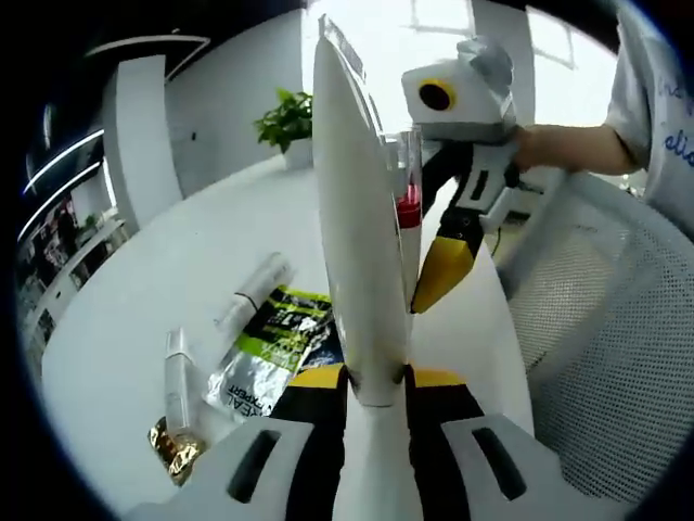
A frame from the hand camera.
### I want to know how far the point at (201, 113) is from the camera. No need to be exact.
Its depth is about 1.76 metres.

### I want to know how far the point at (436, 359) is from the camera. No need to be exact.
Its depth is about 0.17 metres.

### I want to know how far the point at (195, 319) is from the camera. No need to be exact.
Its depth is about 0.22 metres.

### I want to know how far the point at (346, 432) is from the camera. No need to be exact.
Its depth is about 0.13 metres.

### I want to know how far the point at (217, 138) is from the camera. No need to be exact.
Its depth is about 1.98 metres.

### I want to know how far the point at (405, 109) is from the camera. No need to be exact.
Its depth is about 1.81 metres.

